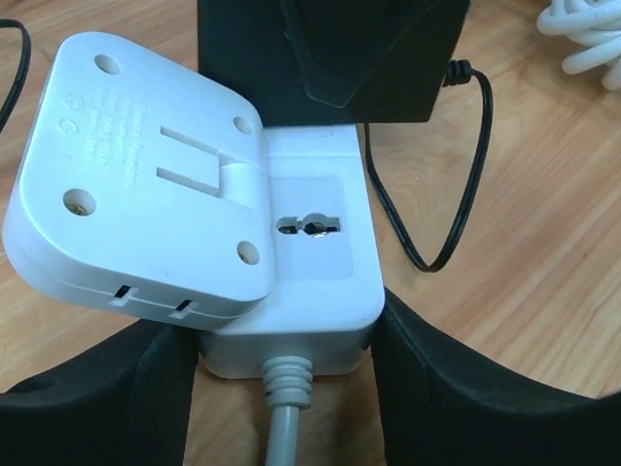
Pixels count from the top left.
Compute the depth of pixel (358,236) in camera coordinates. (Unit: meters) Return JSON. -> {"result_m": 0.132}
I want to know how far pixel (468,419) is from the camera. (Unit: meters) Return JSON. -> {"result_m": 0.072}
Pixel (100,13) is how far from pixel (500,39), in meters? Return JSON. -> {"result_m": 0.191}
